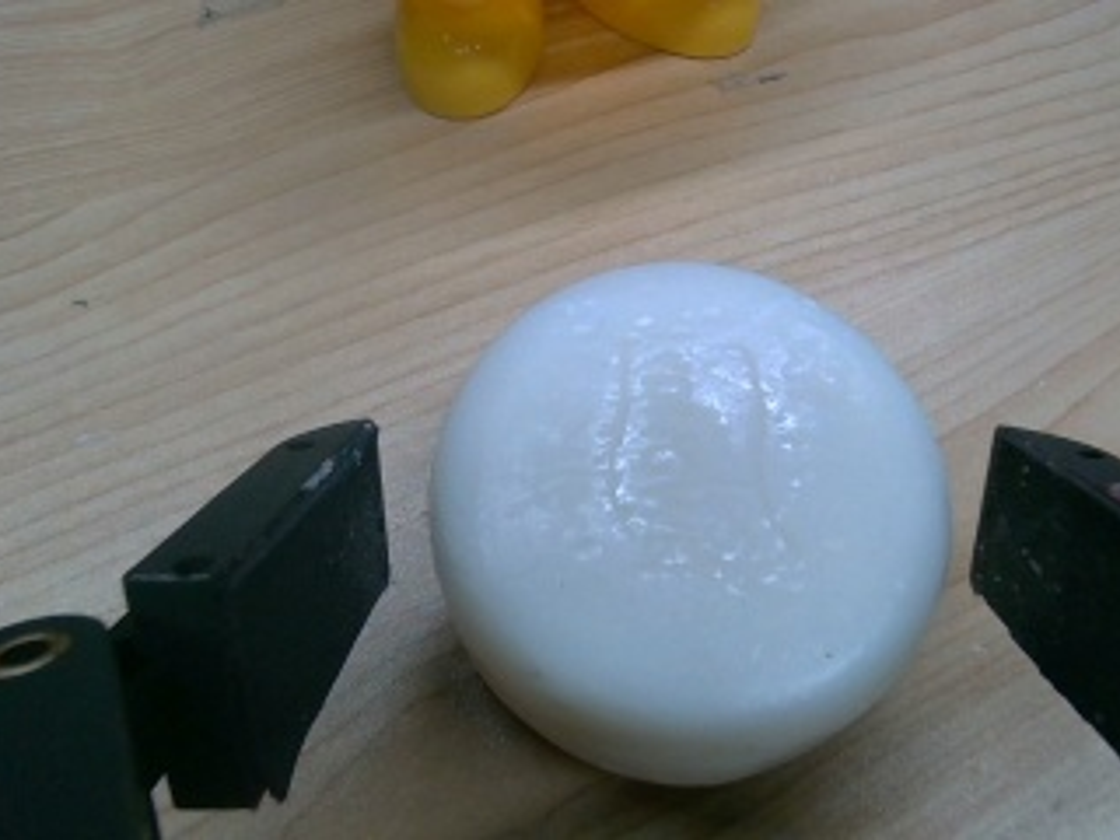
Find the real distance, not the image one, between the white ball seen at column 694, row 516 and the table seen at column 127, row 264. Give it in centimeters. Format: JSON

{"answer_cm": 12.5}

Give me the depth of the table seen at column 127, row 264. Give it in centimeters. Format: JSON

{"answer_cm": 14.6}

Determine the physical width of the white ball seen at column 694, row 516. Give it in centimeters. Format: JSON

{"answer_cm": 6.1}

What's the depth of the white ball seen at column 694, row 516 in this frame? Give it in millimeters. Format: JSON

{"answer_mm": 87}

